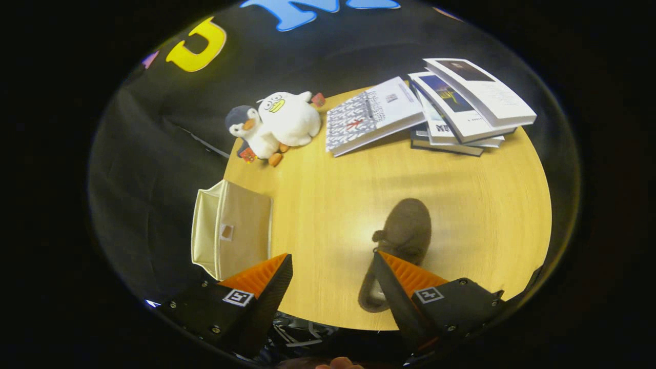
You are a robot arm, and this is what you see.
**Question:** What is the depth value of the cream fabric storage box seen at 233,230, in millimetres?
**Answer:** 321 mm

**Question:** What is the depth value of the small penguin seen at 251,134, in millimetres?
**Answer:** 413 mm

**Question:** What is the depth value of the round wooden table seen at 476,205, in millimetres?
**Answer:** 240 mm

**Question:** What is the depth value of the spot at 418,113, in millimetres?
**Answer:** 258 mm

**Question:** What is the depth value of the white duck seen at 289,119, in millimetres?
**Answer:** 392 mm

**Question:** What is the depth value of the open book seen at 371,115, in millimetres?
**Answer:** 334 mm

